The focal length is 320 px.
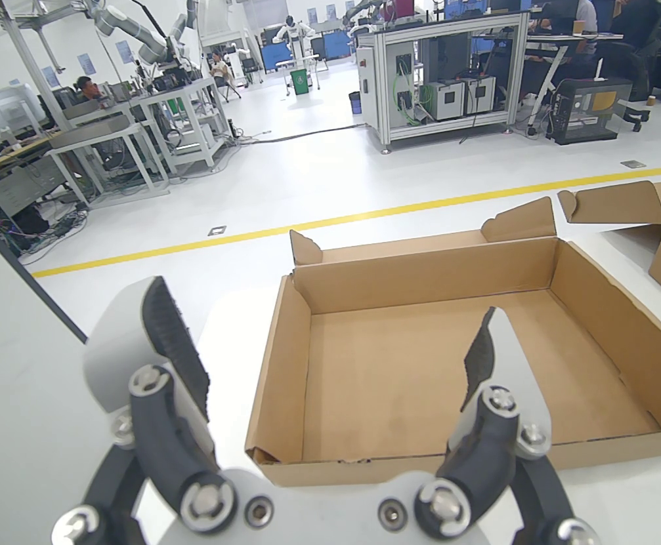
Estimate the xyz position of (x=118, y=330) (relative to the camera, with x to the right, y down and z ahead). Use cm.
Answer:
(-5.8, 1.6, 8.2)

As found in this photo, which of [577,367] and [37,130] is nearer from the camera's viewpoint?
[577,367]

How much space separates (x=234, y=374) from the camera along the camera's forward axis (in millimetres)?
355

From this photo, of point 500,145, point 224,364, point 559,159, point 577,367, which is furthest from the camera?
point 500,145

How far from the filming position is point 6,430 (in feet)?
1.139

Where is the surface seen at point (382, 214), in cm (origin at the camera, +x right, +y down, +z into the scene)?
(33.9, -37.6, 208.5)

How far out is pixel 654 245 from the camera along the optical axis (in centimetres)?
39.7

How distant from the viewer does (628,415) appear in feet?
0.783

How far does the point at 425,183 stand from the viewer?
7.656ft

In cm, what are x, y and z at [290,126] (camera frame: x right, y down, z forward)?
(-51.4, -186.9, 410.7)

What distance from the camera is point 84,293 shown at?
197.7 cm

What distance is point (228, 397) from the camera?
1.087ft

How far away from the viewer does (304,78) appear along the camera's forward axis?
5.374 m

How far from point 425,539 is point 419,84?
139.26 inches

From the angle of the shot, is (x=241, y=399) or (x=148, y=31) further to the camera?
(x=148, y=31)

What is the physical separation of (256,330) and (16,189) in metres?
3.833

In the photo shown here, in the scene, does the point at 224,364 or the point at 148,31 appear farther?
the point at 148,31

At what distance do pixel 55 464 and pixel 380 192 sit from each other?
2263mm

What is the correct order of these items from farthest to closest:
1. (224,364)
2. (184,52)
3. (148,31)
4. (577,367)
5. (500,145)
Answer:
(184,52), (148,31), (500,145), (224,364), (577,367)

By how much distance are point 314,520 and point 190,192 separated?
3.432 m

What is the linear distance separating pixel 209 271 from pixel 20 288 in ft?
5.040

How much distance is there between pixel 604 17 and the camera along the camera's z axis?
2267mm

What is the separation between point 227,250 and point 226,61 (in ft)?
17.538
